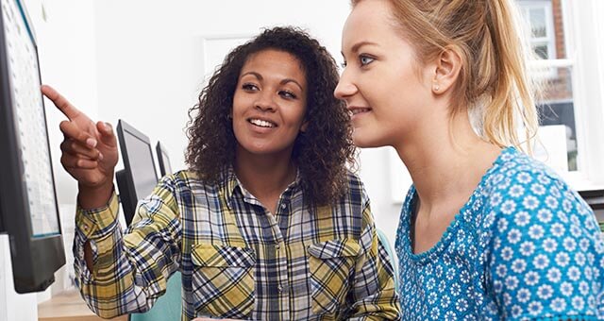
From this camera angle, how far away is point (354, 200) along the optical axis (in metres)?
1.53

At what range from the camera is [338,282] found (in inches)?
58.4

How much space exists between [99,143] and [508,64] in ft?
1.97

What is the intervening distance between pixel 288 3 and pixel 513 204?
8.89ft

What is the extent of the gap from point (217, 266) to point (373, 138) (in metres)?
0.48

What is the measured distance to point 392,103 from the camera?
108cm

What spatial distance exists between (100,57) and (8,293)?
2073 mm

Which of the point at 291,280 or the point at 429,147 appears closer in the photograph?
the point at 429,147

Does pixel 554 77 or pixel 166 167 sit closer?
pixel 166 167

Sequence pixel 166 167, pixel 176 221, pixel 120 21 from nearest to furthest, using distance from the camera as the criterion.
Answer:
pixel 176 221 < pixel 166 167 < pixel 120 21

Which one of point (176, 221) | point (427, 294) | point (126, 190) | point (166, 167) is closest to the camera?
point (427, 294)

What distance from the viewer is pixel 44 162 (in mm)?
882

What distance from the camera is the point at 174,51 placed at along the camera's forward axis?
3412 millimetres

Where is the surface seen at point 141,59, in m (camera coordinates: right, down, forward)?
(-0.75, -0.47, 3.40)

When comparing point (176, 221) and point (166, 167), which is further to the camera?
point (166, 167)

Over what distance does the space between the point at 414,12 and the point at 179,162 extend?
2.43 m

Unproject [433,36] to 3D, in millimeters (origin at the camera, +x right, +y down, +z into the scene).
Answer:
(193, -182, 1079)

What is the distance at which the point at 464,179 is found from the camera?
1.02 metres

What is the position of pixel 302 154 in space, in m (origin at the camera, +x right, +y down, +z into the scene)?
(0.00, -0.01, 1.58)

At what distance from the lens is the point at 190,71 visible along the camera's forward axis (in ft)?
11.2

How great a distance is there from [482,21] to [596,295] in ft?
1.49

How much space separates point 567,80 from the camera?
361 centimetres

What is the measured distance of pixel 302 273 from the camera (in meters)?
1.47
